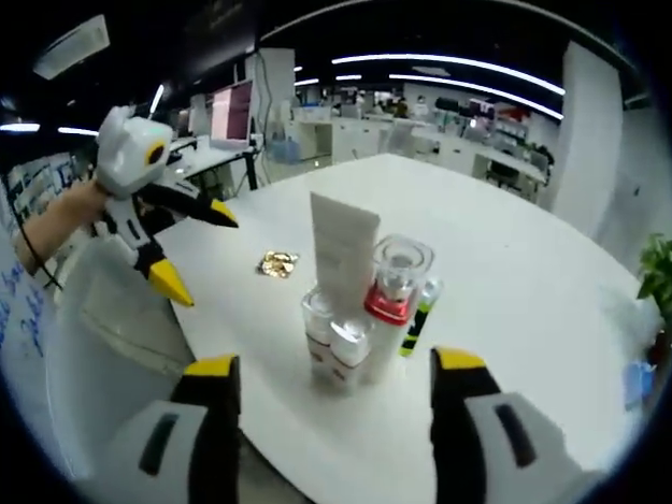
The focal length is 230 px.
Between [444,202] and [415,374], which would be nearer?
[415,374]

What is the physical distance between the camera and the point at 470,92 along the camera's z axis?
346.6 cm

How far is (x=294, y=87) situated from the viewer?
389.8 centimetres

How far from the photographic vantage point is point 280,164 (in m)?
3.567

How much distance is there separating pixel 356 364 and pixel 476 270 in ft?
1.094

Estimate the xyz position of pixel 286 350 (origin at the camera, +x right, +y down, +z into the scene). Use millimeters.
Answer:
(-61, 122, 255)

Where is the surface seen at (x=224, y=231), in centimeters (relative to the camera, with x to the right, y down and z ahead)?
(-26.1, -4.8, 48.1)

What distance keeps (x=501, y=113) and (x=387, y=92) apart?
2.781m

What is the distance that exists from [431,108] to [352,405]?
5.824 metres

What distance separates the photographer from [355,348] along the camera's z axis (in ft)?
0.488

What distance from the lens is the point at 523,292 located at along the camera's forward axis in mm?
315

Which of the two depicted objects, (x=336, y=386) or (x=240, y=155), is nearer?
(x=336, y=386)

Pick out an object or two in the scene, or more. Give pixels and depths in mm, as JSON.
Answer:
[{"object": "red-collared pump bottle", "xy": [394, 302], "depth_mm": 152}]

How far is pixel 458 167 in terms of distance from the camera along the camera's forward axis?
6.428 ft

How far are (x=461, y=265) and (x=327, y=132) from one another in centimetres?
398.3

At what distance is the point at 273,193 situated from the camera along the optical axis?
0.650 m

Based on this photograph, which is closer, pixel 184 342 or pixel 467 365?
pixel 467 365

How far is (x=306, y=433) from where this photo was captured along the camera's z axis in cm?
17.2
